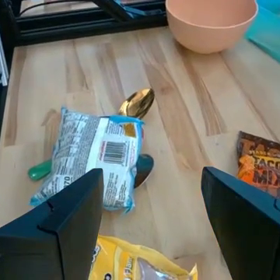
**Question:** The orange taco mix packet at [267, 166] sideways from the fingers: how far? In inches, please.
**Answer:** Right 5.8 inches.

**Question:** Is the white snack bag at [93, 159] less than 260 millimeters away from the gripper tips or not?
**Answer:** Yes.

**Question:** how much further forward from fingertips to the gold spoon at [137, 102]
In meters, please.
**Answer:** About 0.254 meters.

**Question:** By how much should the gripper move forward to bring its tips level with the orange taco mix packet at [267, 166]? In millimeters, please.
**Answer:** About 170 millimeters.

